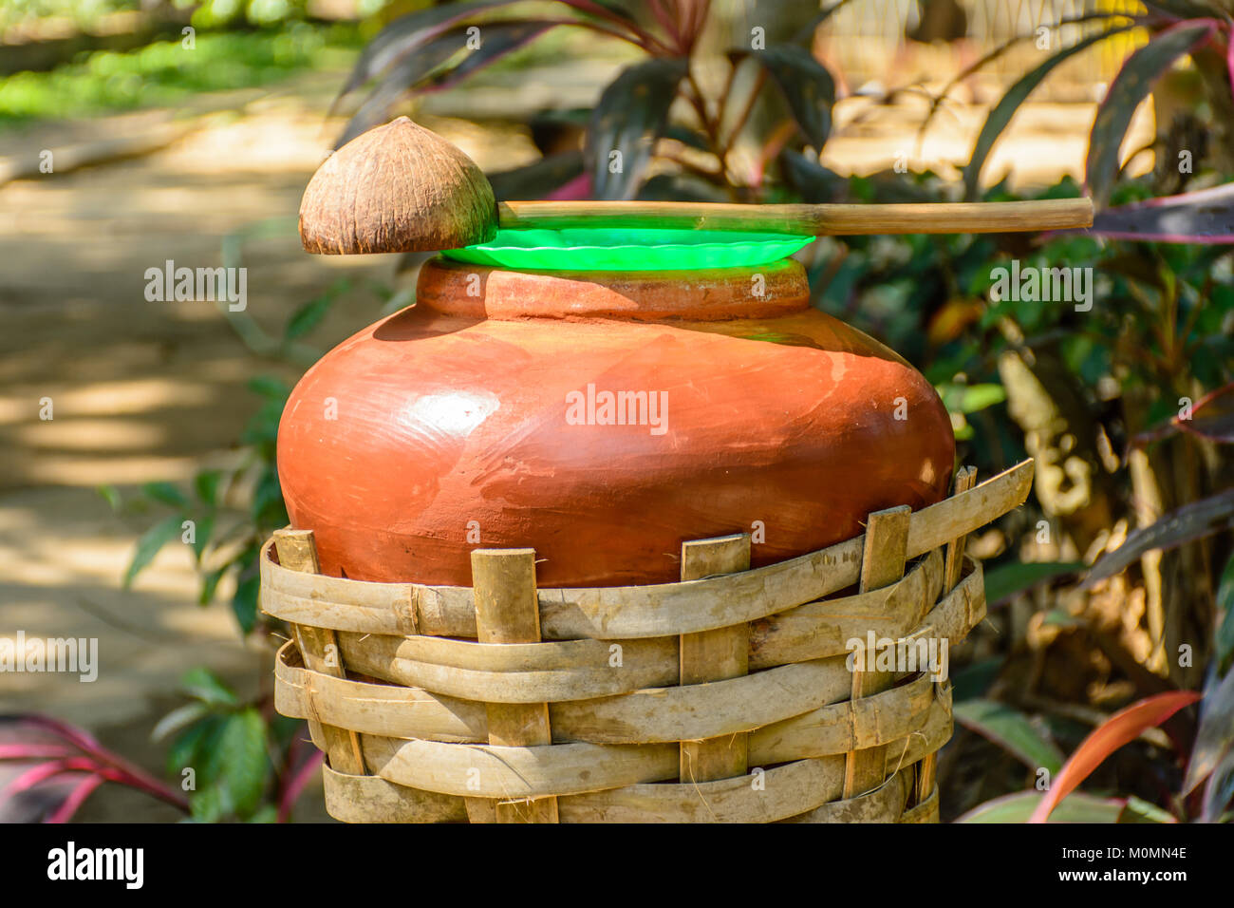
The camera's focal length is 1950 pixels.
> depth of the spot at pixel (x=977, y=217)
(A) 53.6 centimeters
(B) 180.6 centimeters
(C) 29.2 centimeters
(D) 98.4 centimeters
(D) 98.4 centimeters
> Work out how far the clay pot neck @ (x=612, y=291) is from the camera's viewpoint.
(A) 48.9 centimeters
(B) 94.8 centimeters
(B) 94.8 centimeters
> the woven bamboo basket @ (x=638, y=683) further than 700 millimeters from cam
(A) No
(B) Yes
(B) Yes
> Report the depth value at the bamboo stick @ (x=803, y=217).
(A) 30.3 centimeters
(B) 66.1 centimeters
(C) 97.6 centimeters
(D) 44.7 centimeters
(C) 97.6 centimeters
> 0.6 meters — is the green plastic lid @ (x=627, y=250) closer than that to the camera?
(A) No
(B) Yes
(A) No
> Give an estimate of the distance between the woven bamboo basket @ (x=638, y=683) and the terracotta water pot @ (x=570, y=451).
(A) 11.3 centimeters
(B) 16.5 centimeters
(A) 11.3 centimeters
